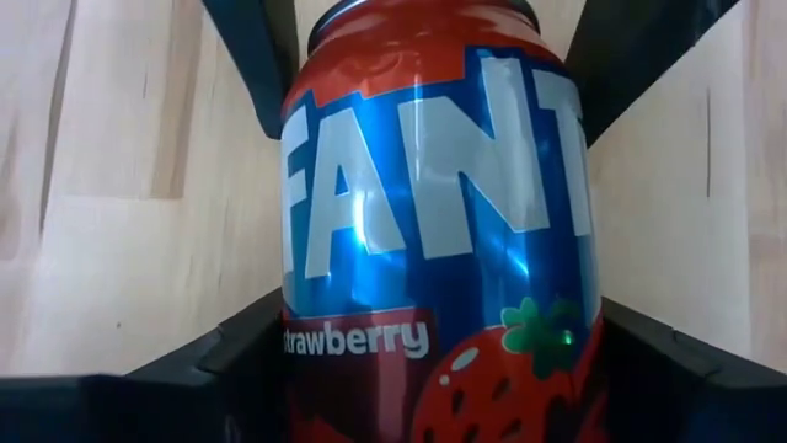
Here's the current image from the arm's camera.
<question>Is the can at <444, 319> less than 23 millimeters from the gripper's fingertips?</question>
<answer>No.</answer>
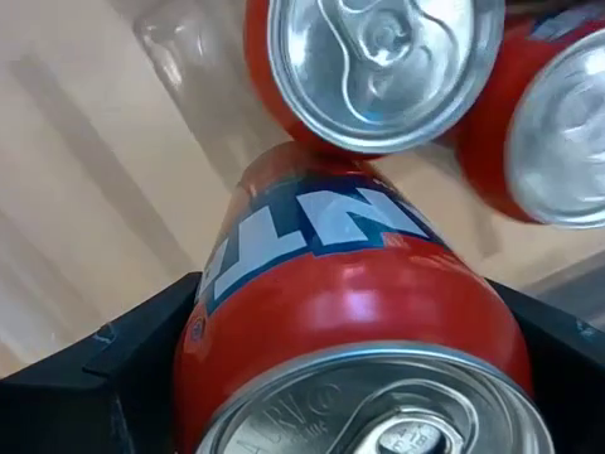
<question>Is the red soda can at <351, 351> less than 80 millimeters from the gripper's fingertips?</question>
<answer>Yes.</answer>
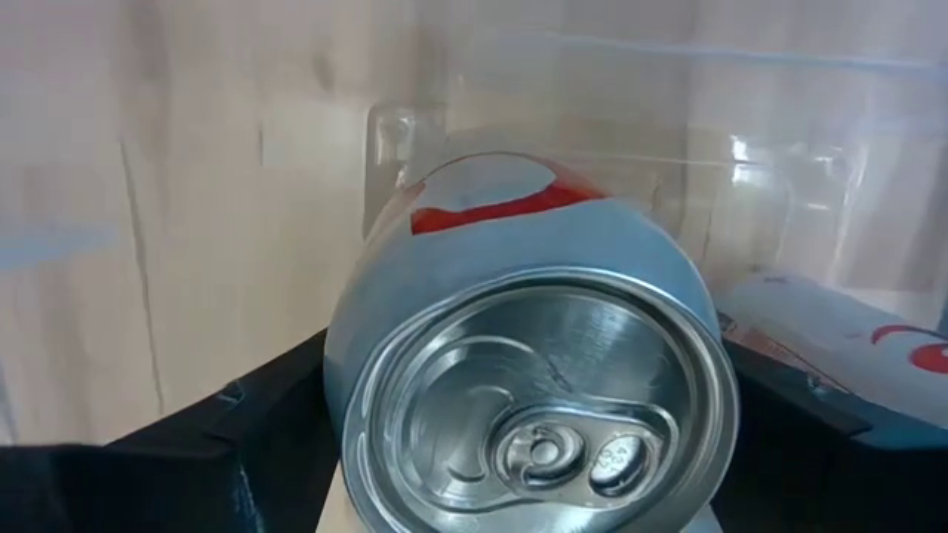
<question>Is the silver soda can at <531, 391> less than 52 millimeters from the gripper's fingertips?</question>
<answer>Yes.</answer>
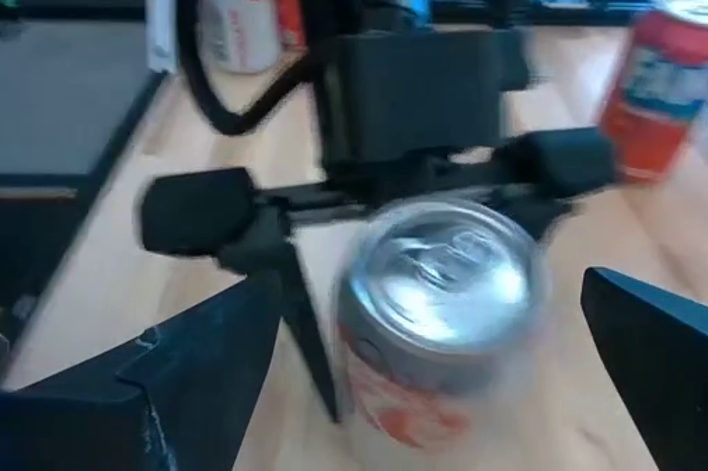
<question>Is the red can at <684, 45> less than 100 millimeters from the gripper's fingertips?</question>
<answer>No.</answer>
